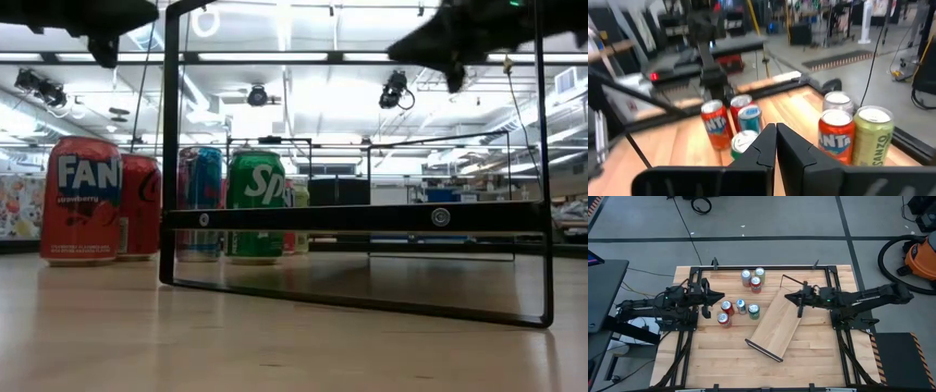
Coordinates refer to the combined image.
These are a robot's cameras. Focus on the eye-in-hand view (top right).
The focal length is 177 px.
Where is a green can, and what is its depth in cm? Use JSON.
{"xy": [871, 142], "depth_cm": 31.3}
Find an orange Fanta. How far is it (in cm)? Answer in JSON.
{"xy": [835, 142], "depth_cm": 31.7}
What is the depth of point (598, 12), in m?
2.572
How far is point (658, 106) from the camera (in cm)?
60.5
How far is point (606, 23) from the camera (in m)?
2.671
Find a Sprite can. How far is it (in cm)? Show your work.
Position in the image: (744, 142)
Opposite edges: (731, 152), (751, 130)
Span in pixels = sqrt((751 - 731)**2 + (152 - 130)**2) = 30 px
Physical span ~ 5.4 cm
Depth = focal length * physical span / span in pixels = 177 * 5.4 / 30 = 31.9 cm
